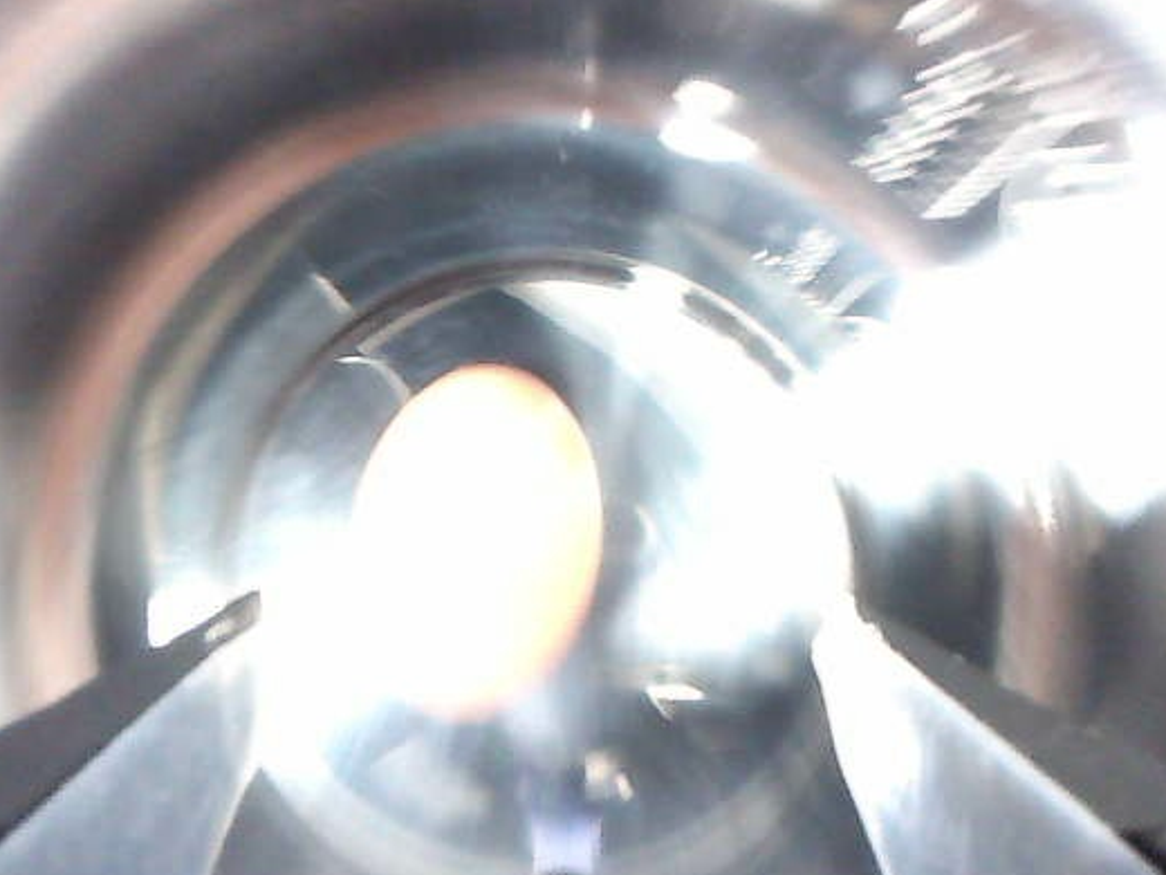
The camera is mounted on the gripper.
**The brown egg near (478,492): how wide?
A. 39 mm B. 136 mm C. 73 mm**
A

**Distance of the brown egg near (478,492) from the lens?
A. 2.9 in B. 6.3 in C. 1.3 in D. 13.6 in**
B

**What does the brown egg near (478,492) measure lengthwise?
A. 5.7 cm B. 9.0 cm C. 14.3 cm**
A

